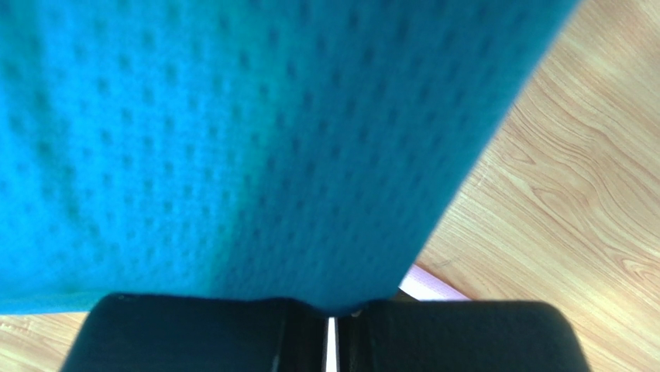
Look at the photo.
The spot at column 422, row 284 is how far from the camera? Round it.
roughly 16 centimeters

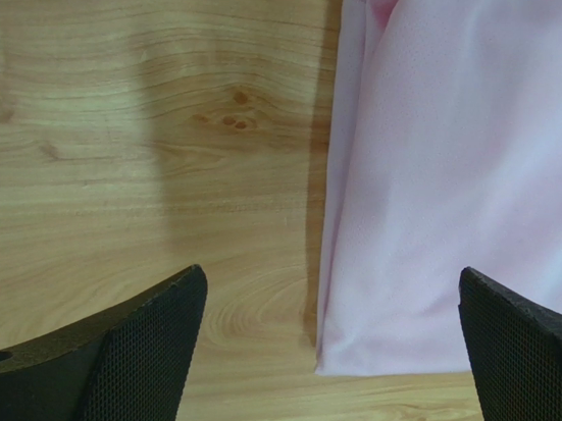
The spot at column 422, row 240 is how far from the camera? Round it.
roughly 20 centimeters

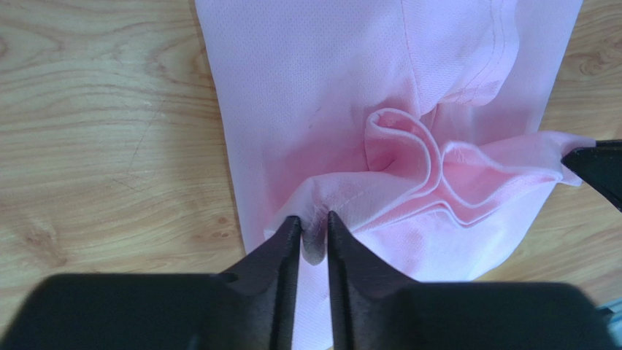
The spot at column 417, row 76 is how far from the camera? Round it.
roughly 16 centimeters

